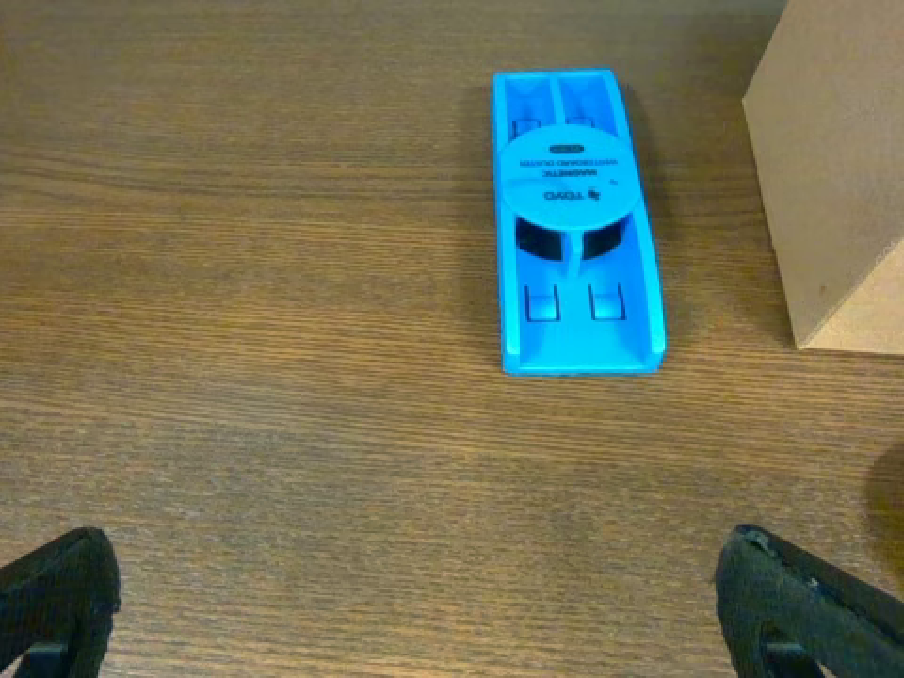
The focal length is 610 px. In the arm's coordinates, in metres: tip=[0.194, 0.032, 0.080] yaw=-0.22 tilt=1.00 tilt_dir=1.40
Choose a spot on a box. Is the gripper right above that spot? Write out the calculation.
Box: pixel (884, 96)
Where the gripper would land: (442, 626)
Offset right in the image ≈ 0.130 m
Offset up in the image ≈ 0.129 m
Image right, in the arm's axes = (cos(yaw), sin(yaw)) = (cos(-0.22), sin(-0.22)) = (0.976, -0.218)
Image up, in the arm's axes = (-sin(yaw), cos(yaw)) = (0.218, 0.976)
Move = offset right · image right + offset up · image up = 0.130 · (0.976, -0.218) + 0.129 · (0.218, 0.976) = (0.155, 0.098) m
Target = tip + move = (0.194, 0.032) + (0.155, 0.098) = (0.349, 0.130) m
Distance to move = √(0.155² + 0.098²) = 0.183 m
Lined up (within 0.02 m)? 0.183 ≥ 0.02, so no
